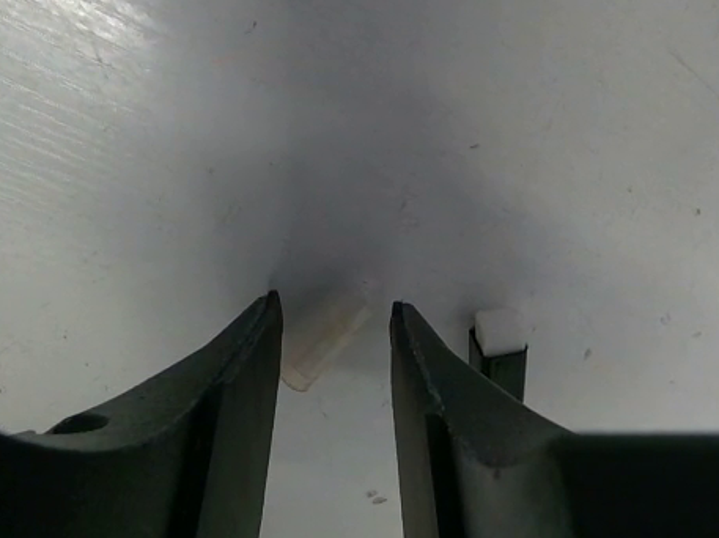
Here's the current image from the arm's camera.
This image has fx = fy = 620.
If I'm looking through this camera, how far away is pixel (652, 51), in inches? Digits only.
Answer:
5.0
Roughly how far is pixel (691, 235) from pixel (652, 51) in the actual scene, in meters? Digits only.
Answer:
0.055
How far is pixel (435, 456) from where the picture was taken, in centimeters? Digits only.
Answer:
6.7
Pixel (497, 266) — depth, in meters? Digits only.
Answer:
0.156
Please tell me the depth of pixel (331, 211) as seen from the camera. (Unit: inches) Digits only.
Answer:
5.5
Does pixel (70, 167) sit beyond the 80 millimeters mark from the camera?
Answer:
Yep
